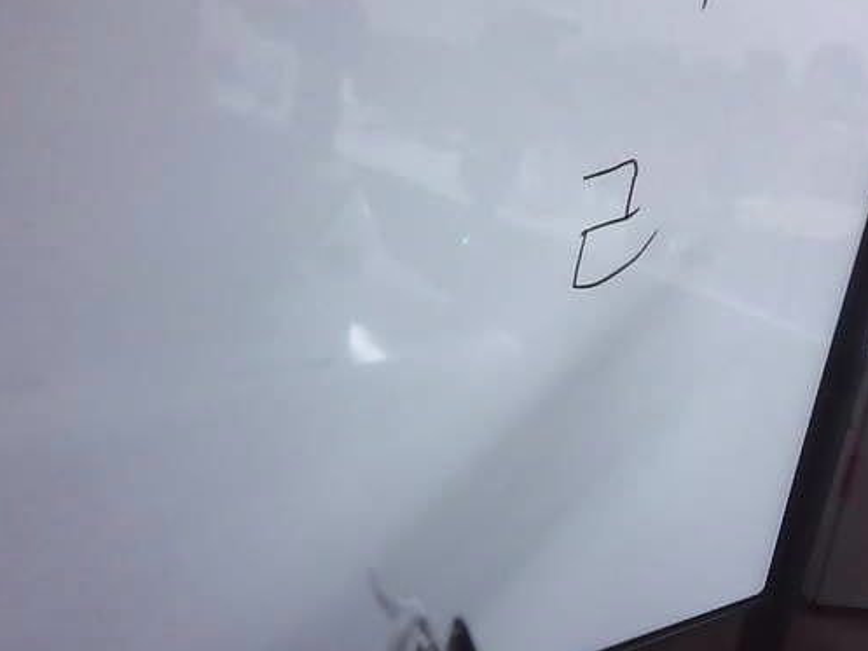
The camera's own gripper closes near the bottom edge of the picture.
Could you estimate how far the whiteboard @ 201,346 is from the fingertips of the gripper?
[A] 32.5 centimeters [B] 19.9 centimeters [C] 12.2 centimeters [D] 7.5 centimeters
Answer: A
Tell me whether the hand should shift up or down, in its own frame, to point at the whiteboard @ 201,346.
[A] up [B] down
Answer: B
